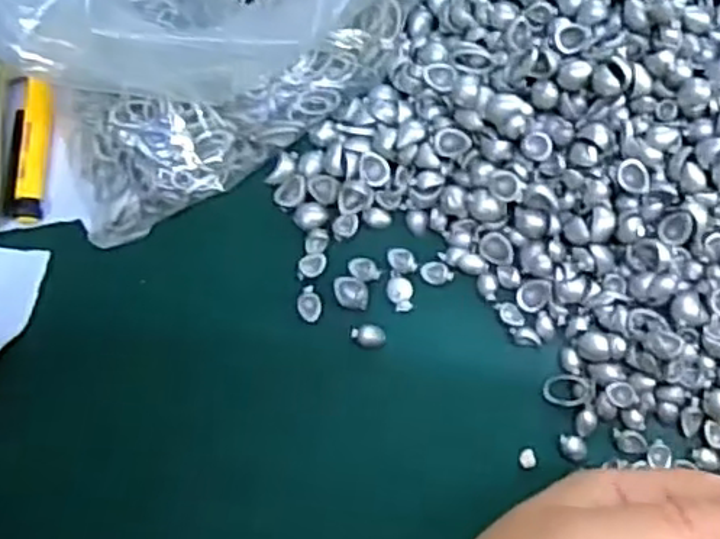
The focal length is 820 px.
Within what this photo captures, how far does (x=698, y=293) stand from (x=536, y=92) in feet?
0.284

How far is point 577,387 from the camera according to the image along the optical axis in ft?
0.854

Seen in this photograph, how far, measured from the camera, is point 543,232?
10.59 inches

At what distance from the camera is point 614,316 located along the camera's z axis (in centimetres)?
25.8

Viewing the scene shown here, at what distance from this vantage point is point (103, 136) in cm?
29.7

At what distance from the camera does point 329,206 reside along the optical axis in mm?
290

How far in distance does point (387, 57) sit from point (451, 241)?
71 mm

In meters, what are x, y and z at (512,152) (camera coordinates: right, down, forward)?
(0.052, -0.040, 0.270)

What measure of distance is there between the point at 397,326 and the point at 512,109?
3.26 inches

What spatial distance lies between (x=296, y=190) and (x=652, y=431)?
14.5 cm

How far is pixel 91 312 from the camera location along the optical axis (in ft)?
0.999

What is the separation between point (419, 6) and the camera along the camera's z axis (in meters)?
0.291

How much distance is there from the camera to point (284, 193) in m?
0.292

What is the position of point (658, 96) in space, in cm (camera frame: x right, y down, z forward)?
(10.1, -5.9, 26.0)

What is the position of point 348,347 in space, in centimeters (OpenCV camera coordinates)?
(-0.2, 2.5, 28.3)

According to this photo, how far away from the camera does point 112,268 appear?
30.4cm
